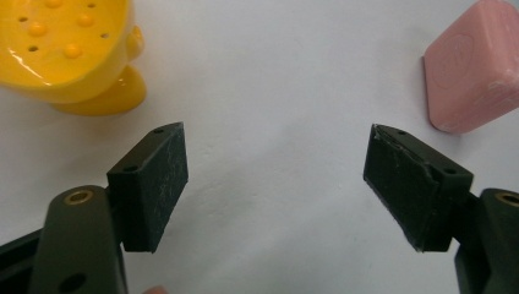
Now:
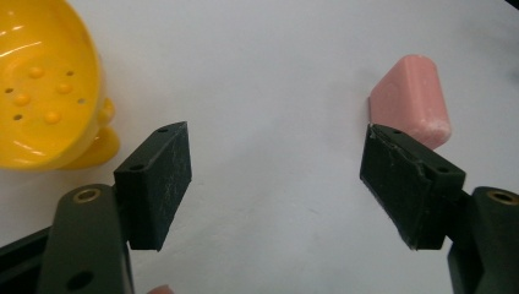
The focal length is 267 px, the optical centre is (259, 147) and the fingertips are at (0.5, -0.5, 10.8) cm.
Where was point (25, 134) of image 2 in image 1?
[42, 67]
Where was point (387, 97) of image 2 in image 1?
[453, 51]
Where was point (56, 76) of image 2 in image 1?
[76, 7]
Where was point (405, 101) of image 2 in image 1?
[482, 50]
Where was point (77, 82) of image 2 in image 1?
[100, 15]
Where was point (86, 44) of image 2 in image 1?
out of view
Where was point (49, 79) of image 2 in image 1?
[68, 9]
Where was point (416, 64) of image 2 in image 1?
[495, 9]
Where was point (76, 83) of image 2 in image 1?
[98, 16]
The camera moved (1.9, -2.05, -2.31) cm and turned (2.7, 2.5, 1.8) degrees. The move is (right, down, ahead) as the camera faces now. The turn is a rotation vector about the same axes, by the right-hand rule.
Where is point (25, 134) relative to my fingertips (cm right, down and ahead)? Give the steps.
Match in image 1: (42, 67)
Lens distortion: small
Without the rotation = (42, 67) rotated by (-2.7, -2.5, -1.8) degrees = (23, 85)
Disparity in y = 85 − 134 = -49 px
Pixels from centre = 85 − 147 = -62 px
Depth = (focal length × move down − pixels from centre × move ahead) ÷ disparity = (267 × (-2.05) − (-62) × (-2.31)) ÷ (-49) = (-547.35 − 143.22) ÷ (-49) = -690.57 ÷ (-49) = 14.1 cm
Right of the camera ≈ -12.6 cm
Down from the camera ≈ -0.7 cm
Offset = (right, down, depth) − fingertips = (-12.6, -0.7, 14.1) − (0.5, -0.5, 10.8) = (-13.1, -0.2, 3.3) cm
Would closing now pinch that exact spot? no
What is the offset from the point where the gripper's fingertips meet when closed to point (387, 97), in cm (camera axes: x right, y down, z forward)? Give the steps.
Match in image 1: (453, 51)
Lens distortion: small
Without the rotation = (453, 51) rotated by (-2.7, -2.5, -1.8) degrees = (430, 62)
Disparity in x = 430 − 387 = 43 px
Pixels from centre = 430 − 259 = 171 px
Depth = (focal length × move right − pixels from centre × move ahead) ÷ disparity = (267 × 1.9 − 171 × (-2.31)) ÷ 43 = (507.3 − (-395.01)) ÷ 43 = 902.31 ÷ 43 = 21.0 cm
Right of the camera = (x − centre x) × depth ÷ focal length = (387 − 259) × 21.0 ÷ 267 = 10.1 cm
Down from the camera = (y − centre y) × depth ÷ focal length = (97 − 147) × 21.0 ÷ 267 = -3.9 cm
Offset = (right, down, depth) − fingertips = (10.1, -3.9, 21.0) − (0.5, -0.5, 10.8) = (9.6, -3.4, 10.2) cm
Would closing now pinch that exact spot? no
